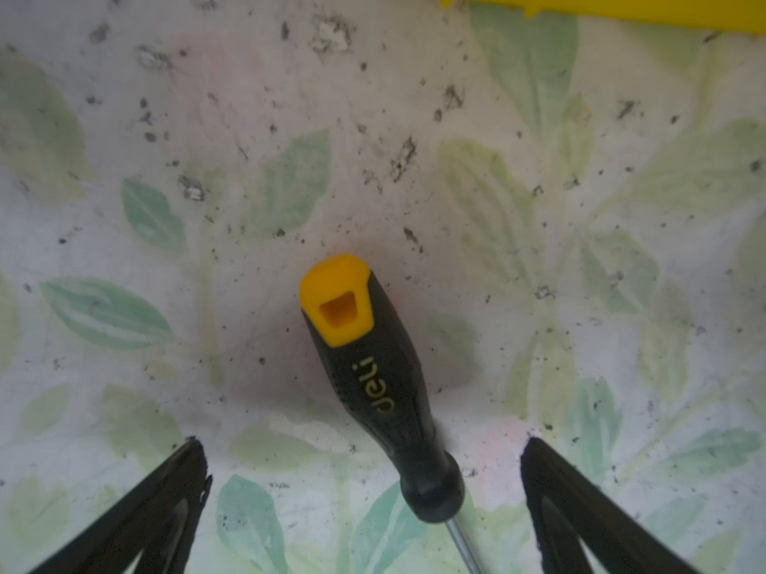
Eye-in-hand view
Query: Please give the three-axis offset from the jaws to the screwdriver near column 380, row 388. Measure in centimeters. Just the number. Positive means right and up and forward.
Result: (0.4, 2.5, 0.2)
